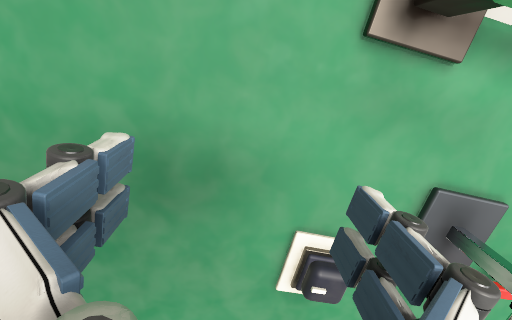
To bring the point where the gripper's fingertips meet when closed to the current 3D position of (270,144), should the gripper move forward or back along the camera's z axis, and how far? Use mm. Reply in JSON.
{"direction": "forward", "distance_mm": 164}

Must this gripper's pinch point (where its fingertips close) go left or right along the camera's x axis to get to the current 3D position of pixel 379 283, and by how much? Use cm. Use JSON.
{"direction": "right", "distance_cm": 6.3}

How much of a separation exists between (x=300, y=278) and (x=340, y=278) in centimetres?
5.4

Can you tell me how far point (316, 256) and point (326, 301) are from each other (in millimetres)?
59

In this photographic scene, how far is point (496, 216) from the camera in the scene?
0.35 meters

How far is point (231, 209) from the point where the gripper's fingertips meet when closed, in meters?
0.20

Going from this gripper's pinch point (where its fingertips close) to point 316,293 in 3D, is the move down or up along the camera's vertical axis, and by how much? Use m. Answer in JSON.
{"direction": "down", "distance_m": 0.149}

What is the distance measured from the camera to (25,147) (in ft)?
0.97

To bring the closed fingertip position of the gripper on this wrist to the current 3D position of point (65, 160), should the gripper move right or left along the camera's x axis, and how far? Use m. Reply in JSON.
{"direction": "left", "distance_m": 0.061}

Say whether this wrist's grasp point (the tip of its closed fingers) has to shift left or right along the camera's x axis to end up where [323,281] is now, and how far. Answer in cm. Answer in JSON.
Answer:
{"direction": "right", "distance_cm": 9.3}

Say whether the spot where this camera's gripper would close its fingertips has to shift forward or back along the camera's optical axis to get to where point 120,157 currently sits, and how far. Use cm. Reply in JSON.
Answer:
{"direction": "back", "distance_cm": 3.0}

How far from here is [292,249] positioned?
14.11 inches

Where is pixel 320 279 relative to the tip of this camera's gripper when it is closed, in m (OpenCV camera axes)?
(0.089, 0.128, 0.183)

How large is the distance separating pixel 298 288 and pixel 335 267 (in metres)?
0.06

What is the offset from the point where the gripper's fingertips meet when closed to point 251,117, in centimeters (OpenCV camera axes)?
(0.2, -7.1, 15.2)

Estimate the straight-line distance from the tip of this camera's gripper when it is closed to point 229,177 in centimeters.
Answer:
17.8

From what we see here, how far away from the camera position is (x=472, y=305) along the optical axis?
8.1 cm

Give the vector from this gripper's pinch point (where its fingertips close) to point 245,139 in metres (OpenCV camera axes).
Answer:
(-0.005, -0.046, 0.160)

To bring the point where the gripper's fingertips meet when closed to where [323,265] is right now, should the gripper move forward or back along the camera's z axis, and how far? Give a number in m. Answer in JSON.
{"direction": "forward", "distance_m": 0.191}

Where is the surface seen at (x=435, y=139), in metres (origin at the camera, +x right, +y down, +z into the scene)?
(0.219, -0.025, 0.320)
